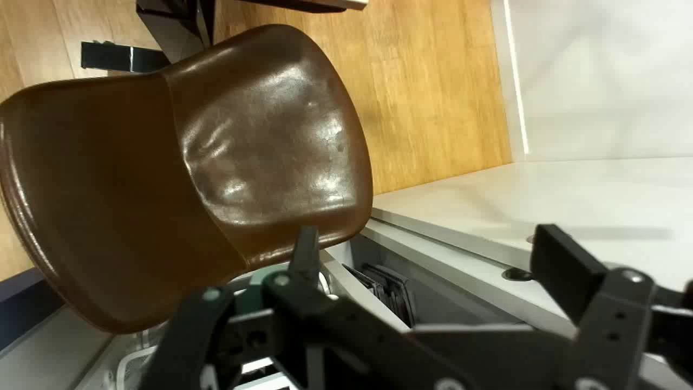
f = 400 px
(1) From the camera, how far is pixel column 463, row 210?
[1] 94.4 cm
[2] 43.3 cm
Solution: 1
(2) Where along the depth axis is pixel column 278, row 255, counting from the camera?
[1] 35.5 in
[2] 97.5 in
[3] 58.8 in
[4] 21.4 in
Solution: 1
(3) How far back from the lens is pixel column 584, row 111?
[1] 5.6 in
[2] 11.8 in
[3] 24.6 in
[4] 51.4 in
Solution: 4
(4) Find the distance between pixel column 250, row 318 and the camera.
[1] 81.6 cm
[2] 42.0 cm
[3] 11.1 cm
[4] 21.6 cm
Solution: 3
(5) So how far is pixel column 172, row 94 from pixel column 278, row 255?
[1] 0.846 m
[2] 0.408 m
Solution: 2
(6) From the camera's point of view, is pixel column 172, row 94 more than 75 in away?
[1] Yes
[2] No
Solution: 2
